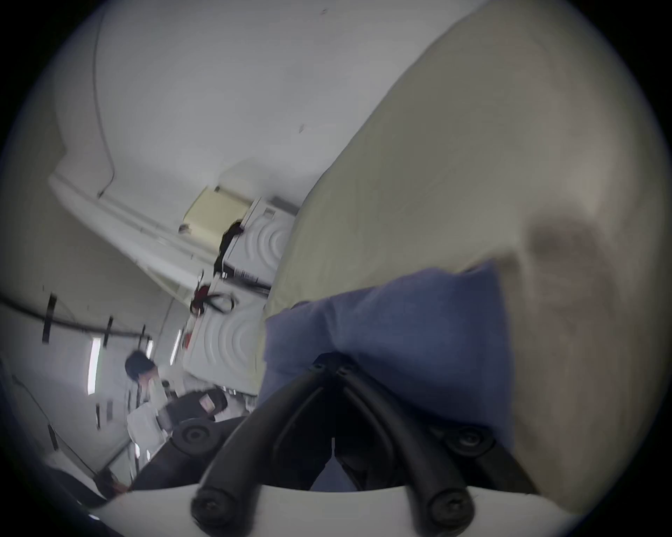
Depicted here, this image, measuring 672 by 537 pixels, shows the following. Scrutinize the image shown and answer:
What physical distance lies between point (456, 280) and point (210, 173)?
6.042 feet

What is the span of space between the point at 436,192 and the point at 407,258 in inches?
2.47

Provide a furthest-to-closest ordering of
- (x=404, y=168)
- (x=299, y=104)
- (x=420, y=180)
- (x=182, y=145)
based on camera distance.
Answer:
1. (x=182, y=145)
2. (x=299, y=104)
3. (x=404, y=168)
4. (x=420, y=180)

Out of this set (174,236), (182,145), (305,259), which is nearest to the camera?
(305,259)

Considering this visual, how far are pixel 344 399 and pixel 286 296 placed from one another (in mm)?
472

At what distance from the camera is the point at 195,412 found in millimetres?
169

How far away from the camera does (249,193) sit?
1.468m

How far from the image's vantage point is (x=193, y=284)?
201.5 centimetres

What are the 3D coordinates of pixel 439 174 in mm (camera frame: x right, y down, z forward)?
(92, -84, 148)

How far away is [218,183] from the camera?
1.406m

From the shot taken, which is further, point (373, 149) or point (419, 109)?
point (373, 149)

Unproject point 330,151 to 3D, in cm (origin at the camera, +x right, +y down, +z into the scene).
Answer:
(-3.5, -69.2, 103.7)

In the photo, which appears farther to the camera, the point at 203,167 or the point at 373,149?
the point at 203,167

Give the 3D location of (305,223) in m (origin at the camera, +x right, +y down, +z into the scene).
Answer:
(-0.126, -0.188, 0.796)

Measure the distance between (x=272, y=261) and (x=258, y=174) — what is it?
672 millimetres

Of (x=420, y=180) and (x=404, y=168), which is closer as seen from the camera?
(x=420, y=180)

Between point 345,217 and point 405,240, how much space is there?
194mm

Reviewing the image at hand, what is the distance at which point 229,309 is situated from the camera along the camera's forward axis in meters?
0.993

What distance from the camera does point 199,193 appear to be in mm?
1541

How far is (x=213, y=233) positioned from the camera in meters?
1.292

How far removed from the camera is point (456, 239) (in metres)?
0.112

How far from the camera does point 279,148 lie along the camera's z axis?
107.7 centimetres

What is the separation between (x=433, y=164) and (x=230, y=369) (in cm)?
118.1
